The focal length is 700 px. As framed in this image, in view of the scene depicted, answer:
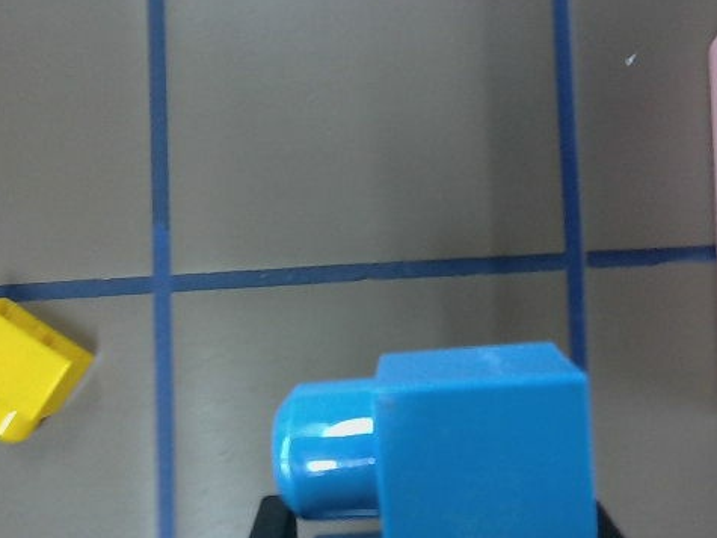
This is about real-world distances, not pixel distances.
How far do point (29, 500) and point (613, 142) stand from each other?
15.64 inches

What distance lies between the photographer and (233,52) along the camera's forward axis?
41.8 centimetres

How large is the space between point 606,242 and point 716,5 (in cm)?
16.0

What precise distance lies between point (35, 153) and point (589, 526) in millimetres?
390

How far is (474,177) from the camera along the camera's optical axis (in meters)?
0.412

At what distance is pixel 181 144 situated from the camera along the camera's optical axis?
0.415 m

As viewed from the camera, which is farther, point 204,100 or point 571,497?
point 204,100

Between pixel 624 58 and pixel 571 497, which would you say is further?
pixel 624 58

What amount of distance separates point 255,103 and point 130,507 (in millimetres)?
244

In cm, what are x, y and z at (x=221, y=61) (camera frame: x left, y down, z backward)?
(8.1, -12.2, -41.7)

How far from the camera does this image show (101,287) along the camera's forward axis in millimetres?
411

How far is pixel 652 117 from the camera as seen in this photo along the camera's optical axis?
41.2 centimetres

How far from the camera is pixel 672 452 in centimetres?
40.1

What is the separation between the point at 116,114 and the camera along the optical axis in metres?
0.416

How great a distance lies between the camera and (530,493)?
11.9 centimetres

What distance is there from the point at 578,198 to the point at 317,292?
0.164 metres

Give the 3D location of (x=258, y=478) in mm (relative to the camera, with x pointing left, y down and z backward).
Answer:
(57, 120, -403)

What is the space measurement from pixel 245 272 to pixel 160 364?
7.2cm

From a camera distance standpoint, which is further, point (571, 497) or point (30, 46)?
point (30, 46)

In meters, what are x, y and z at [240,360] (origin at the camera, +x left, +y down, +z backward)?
(0.068, 0.053, -0.407)

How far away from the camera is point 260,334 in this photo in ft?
1.338
